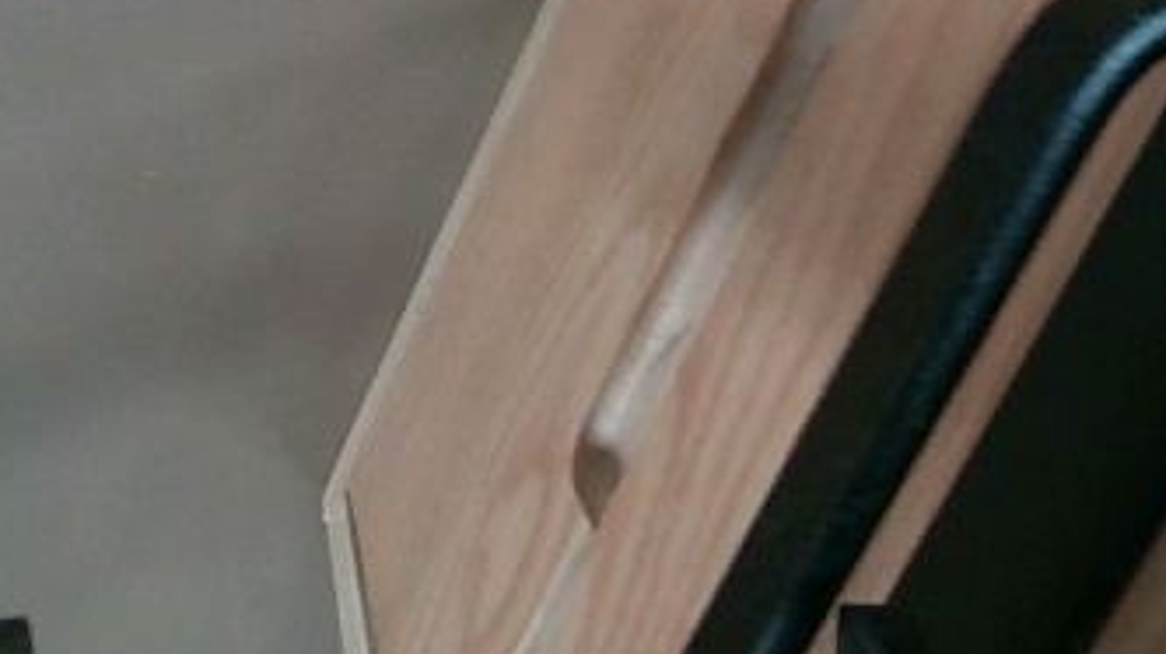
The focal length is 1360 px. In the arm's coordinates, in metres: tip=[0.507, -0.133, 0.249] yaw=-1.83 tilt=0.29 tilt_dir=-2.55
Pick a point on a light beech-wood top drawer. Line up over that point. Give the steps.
Light beech-wood top drawer: pixel (1048, 85)
Spot straight below the gripper: (293, 35)
Offset right in the picture ≈ 0.051 m
Offset up in the picture ≈ 0.068 m, ignoring height (the point only appears below the landing spot because of the viewpoint)
Picture right, in the arm's axes = (cos(yaw), sin(yaw)) = (cos(-1.83), sin(-1.83)) = (-0.256, -0.967)
Picture up, in the arm's axes = (-sin(yaw), cos(yaw)) = (0.967, -0.256)
Move = offset right × picture right + offset up × picture up = 0.051 × (-0.256, -0.967) + 0.068 × (0.967, -0.256) = (0.053, -0.067) m
Goal = tip + move = (0.507, -0.133) + (0.053, -0.067) = (0.560, -0.200) m
Distance to move = √(0.053² + (-0.067)²) = 0.085 m
Lined up before the move (within 0.02 m)? 0.085 ≥ 0.02, so no
